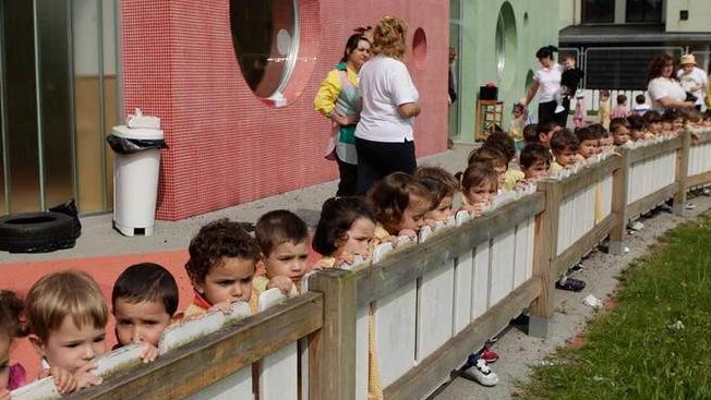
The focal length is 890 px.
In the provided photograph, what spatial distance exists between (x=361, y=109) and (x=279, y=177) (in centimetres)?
401

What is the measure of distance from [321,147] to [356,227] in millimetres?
7686

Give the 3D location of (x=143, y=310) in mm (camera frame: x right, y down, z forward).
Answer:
(-819, 425, 3395)

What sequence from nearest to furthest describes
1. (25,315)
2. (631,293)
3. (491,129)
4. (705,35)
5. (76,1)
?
(25,315)
(631,293)
(76,1)
(491,129)
(705,35)

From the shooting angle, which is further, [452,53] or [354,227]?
[452,53]

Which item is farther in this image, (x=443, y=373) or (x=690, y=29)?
(x=690, y=29)

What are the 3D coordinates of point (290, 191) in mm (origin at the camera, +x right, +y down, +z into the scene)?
(-827, -111, 11257)

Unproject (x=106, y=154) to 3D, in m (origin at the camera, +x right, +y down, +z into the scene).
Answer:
(-2.50, -0.46, 8.81)

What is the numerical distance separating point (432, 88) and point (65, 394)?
14935mm

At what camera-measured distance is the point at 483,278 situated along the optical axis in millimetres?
4917

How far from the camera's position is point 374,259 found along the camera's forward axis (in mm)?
3625

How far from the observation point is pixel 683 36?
50350mm

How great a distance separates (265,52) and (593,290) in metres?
5.67

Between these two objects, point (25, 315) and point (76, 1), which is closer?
point (25, 315)

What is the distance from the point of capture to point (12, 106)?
821 centimetres

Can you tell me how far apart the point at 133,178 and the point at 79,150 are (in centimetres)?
90

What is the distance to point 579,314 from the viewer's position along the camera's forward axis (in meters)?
6.54

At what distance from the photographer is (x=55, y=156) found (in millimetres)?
8439

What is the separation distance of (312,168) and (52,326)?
8895 mm

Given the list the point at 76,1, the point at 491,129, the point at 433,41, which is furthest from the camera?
the point at 491,129

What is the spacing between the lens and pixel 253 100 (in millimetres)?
10242

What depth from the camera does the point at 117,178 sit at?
27.0 ft

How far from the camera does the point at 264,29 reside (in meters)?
11.1
